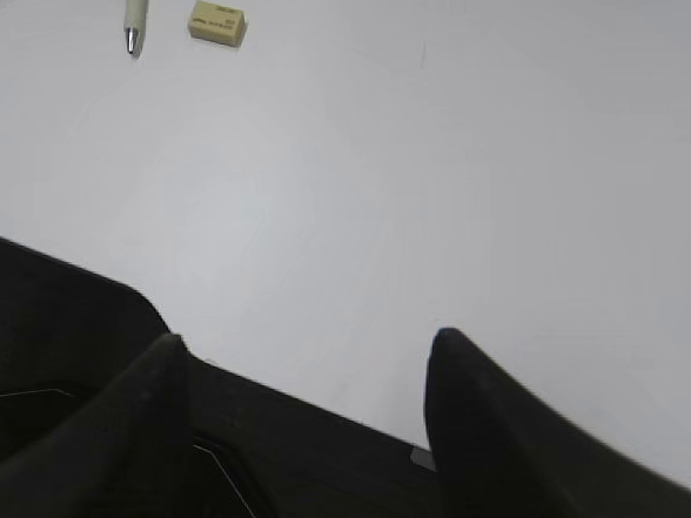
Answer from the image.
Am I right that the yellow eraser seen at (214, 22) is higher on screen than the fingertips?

Yes.

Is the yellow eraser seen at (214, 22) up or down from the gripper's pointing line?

Up.

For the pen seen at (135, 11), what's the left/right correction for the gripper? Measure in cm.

Left by 10.8 centimetres.

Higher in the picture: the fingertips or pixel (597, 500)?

The fingertips.

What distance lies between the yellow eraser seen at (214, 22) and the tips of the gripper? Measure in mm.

313 millimetres.

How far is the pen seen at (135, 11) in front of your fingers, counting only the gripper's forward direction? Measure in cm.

31.4 centimetres.

